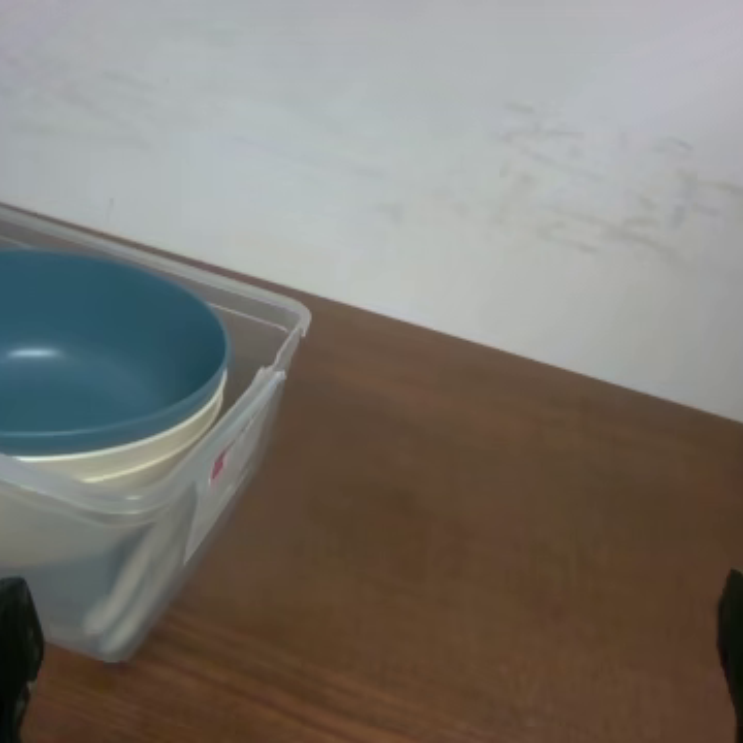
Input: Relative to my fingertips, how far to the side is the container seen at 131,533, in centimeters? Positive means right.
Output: -8
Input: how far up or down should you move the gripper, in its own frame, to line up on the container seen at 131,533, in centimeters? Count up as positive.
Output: -7
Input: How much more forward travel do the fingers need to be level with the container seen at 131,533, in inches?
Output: 4
